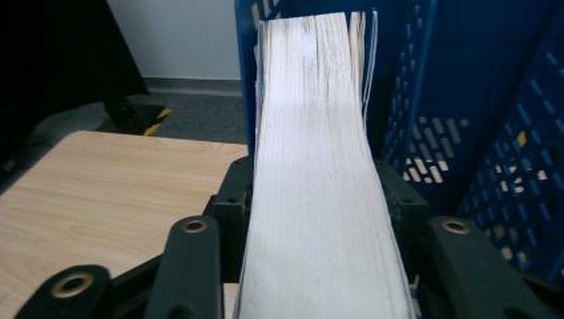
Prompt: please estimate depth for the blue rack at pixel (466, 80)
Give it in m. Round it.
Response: 0.22

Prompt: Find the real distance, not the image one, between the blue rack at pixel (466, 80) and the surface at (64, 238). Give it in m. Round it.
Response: 0.48

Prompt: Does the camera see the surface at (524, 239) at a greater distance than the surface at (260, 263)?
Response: yep

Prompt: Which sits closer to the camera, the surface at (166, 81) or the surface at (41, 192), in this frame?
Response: surface at (41, 192)

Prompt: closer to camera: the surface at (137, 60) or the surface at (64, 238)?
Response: surface at (64, 238)

